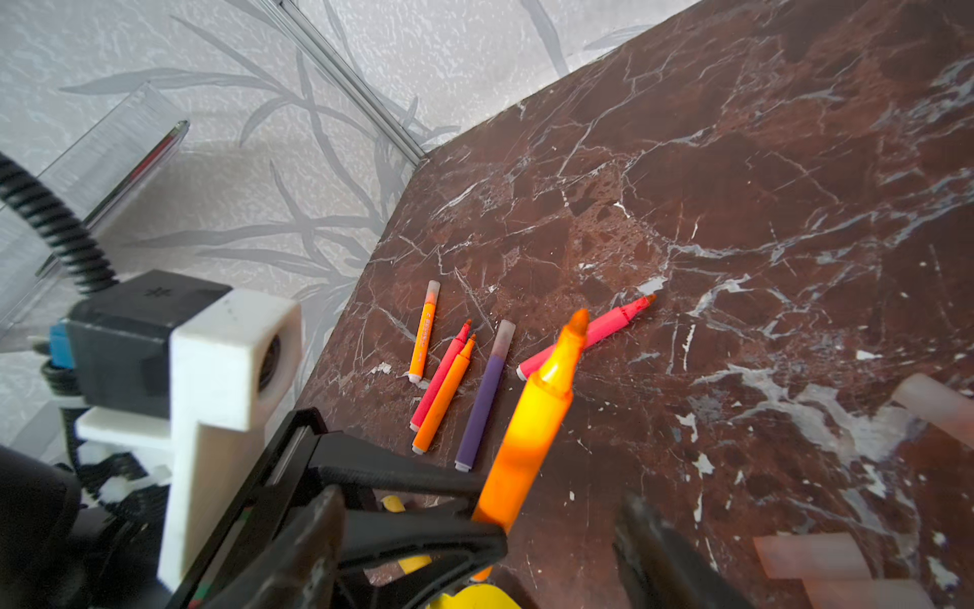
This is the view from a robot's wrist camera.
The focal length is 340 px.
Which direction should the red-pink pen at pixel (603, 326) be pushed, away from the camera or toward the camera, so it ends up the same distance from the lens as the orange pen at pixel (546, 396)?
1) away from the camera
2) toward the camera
2
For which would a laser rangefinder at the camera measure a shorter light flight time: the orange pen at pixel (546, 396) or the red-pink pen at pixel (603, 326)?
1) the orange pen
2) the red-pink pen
1
